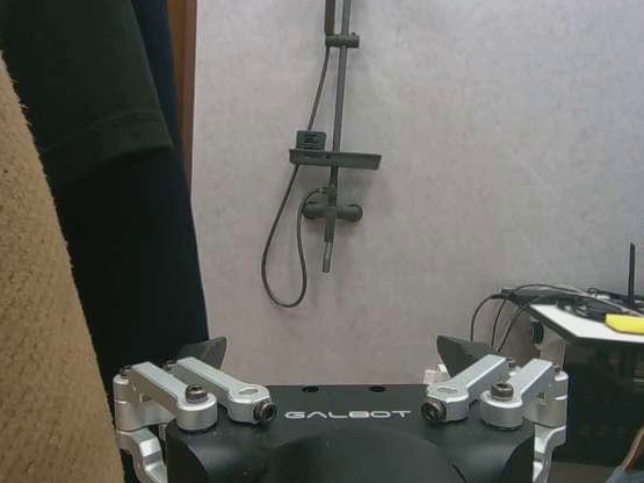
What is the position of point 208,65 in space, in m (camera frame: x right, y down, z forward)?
(-0.376, -0.581, 1.491)

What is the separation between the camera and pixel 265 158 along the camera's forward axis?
1511 mm

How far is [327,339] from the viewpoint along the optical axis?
5.122 feet

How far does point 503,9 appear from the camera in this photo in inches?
55.76

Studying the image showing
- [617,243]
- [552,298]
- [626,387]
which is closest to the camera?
[626,387]

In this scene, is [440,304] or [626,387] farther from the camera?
[440,304]

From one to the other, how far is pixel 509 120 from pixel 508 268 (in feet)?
1.557

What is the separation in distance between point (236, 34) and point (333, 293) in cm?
91.1

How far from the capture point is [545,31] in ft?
4.642

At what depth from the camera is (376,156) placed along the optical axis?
1390 millimetres

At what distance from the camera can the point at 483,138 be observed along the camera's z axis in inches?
57.51

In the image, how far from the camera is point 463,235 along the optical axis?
4.907 ft

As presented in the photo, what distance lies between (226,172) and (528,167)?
0.977 metres

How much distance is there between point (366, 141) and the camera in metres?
1.485

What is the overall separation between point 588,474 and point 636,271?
0.607 meters

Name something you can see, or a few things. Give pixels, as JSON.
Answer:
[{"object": "garment", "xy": [88, 130]}]

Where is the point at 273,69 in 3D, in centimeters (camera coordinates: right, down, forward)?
(-15.9, -56.2, 148.0)

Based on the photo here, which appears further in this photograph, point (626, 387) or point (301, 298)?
point (301, 298)
